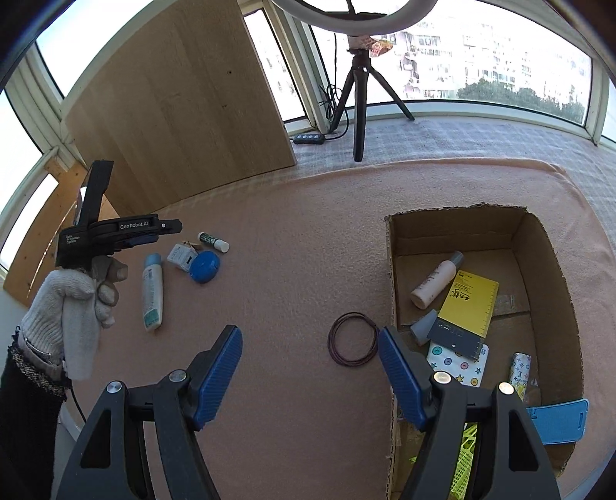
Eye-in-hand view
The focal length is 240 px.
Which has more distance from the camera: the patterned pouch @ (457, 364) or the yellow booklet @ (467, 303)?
The yellow booklet, it's more distant.
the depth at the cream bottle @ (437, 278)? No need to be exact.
It's roughly 8 inches from the lens.
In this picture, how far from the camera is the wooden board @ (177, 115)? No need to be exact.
13 inches.
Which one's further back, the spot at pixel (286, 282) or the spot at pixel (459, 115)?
The spot at pixel (459, 115) is deeper.
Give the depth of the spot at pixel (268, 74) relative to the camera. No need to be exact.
About 15 inches from the camera.
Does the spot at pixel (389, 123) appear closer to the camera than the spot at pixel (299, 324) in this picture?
No
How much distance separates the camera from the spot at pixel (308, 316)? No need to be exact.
It's 10 inches away.
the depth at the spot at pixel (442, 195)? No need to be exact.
It's roughly 11 inches from the lens.
